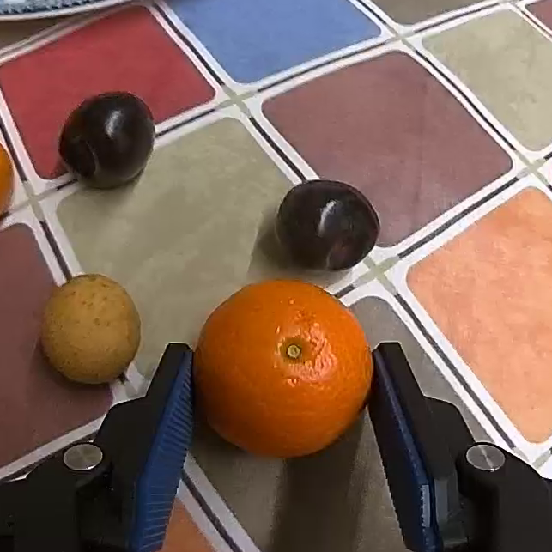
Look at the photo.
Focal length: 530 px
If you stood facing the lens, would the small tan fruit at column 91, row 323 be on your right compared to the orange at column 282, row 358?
Yes
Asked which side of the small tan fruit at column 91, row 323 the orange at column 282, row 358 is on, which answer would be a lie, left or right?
Left
